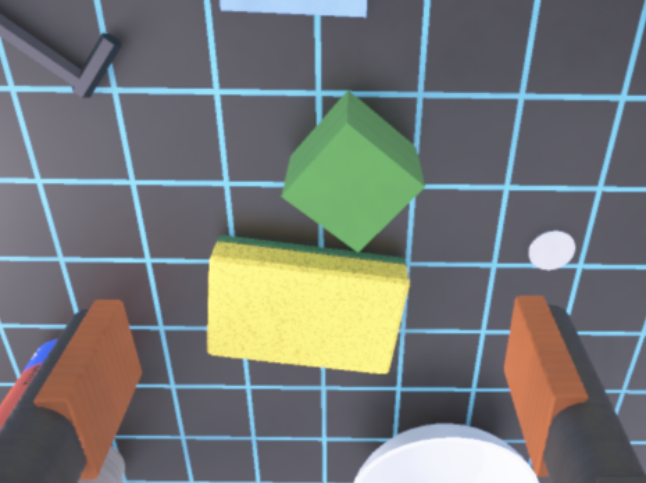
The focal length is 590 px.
depth from camera for the coin at (552,250)
I need it in centimeters. No need to be exact. Say it as you would aloud.
Thirty-two centimetres.
Determine whether the sponge at (304,304) or the surface at (249,430) is closer to the camera.
The sponge at (304,304).
Checking: how far is the surface at (479,40) from my camera right now (centimeters)? No need to be exact. Say it as you would aloud.
Twenty-seven centimetres.
How far is the block at (353,172) from the surface at (545,147) (centimeters)? No need to be exact. Say it as you would aloud.
Eleven centimetres.
What's the camera's distance to the block at (353,172) (centimeters)? No need to be exact. Say it as you would aloud.
Twenty-six centimetres.
What's the distance to the hex key at (25,40) from the camera position (centimeters)? No need to be exact. Say it as you would aloud.
Twenty-seven centimetres.
